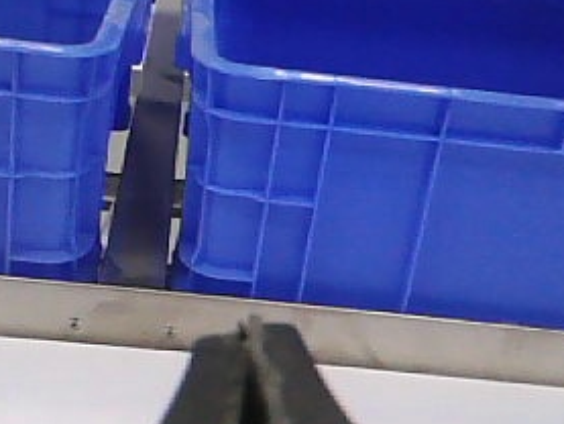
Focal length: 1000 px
i need the depth for the surface at (x=544, y=398)
(A) 611 millimetres
(B) 383 millimetres
=> A
Less than 1800 millimetres between the lens and the surface at (x=387, y=29)?
(A) No
(B) Yes
=> B
Measured from the camera, is the surface at (x=170, y=237) farther than the surface at (x=495, y=70)?
(A) No
(B) Yes
=> A
what is distance of the surface at (x=94, y=278) to the camera
(A) 611 millimetres
(B) 305 millimetres
=> A
What's nearer the camera in this picture, the surface at (x=25, y=82) or the surface at (x=237, y=422)?
(A) the surface at (x=25, y=82)
(B) the surface at (x=237, y=422)
=> B
